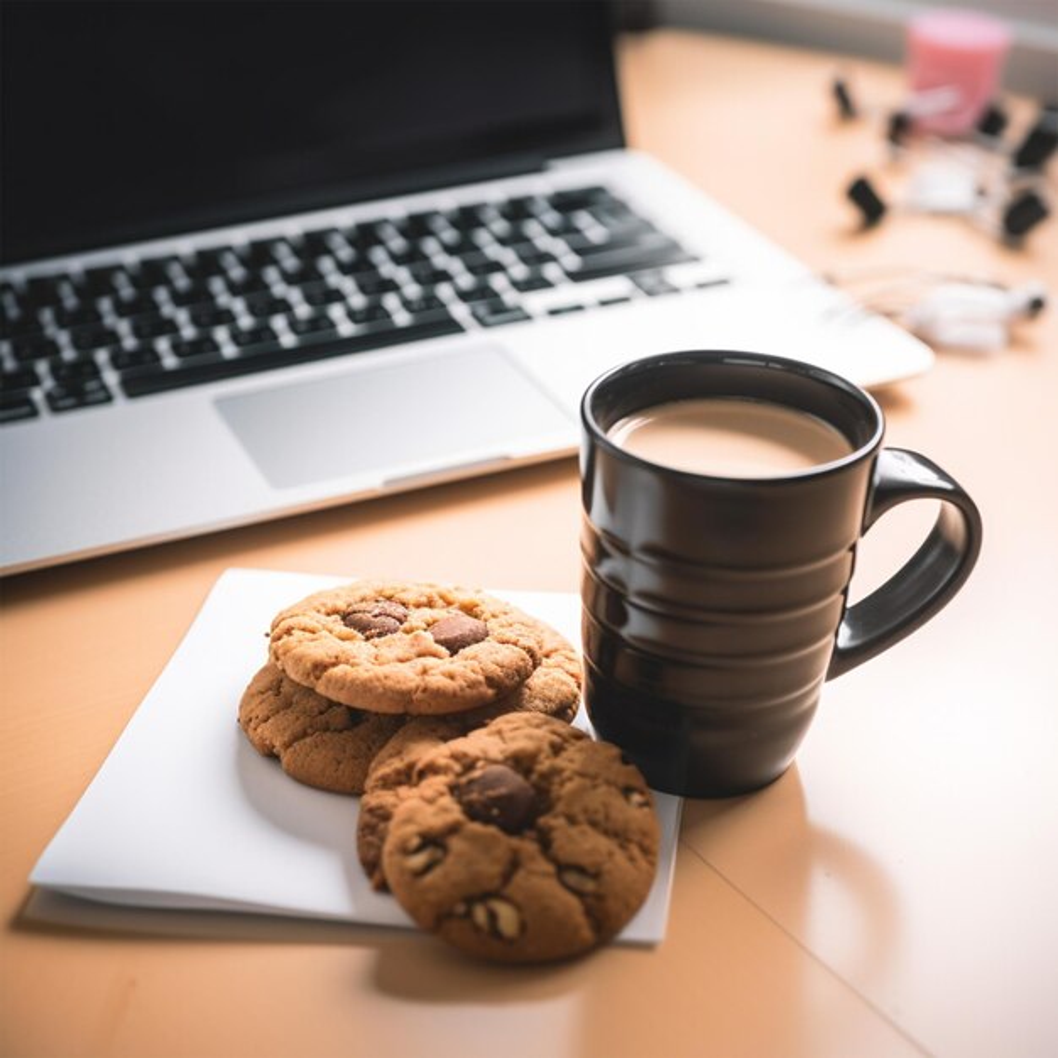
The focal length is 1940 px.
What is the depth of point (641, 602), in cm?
46.2
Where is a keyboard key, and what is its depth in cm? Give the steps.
Pixel: (288, 357)
Edge pixels: (122, 387), (457, 323)
Span in the image = √((457 - 122)² + (387 - 323)²) = 341 px
Physical span ≈ 11.5 cm
Depth = focal length × physical span / span in the image = 1940 × 11.5 / 341 = 65.4 cm
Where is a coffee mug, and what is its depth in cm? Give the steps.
Pixel: (741, 558)
Edge pixels: (680, 791), (791, 362)
Span in the image = √((791 - 680)² + (791 - 362)²) = 443 px
Physical span ≈ 10.7 cm
Depth = focal length × physical span / span in the image = 1940 × 10.7 / 443 = 46.9 cm
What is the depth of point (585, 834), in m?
0.45
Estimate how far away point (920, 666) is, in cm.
54.3
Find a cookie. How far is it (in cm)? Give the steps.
Pixel: (408, 646)
Edge pixels: (272, 643), (539, 653)
Span in the image = √((539 - 272)² + (653 - 643)²) = 267 px
Physical span ≈ 6.7 cm
Depth = focal length × physical span / span in the image = 1940 × 6.7 / 267 = 48.7 cm
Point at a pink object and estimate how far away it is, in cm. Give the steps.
Pixel: (955, 63)
Edge pixels: (952, 134), (959, 10)
Span in the image = √((959 - 952)² + (134 - 10)²) = 124 px
Physical span ≈ 6.0 cm
Depth = focal length × physical span / span in the image = 1940 × 6.0 / 124 = 93.9 cm
